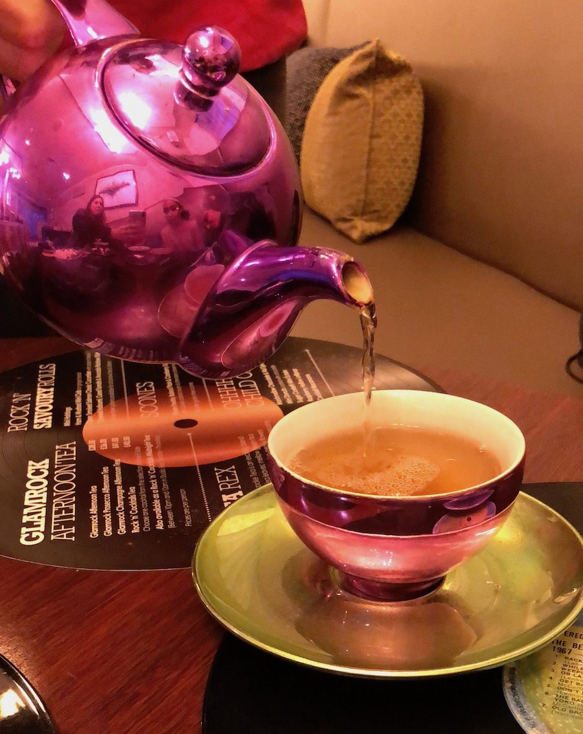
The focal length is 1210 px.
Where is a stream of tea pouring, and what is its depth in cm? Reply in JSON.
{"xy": [367, 374], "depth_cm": 48.8}
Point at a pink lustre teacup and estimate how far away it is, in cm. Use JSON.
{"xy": [396, 519], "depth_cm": 41.4}
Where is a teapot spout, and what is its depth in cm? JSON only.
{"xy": [265, 304], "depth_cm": 48.1}
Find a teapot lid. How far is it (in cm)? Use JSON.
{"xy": [188, 102], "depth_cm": 47.9}
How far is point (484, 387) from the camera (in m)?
0.65
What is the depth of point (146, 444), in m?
0.58
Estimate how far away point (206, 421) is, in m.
0.60
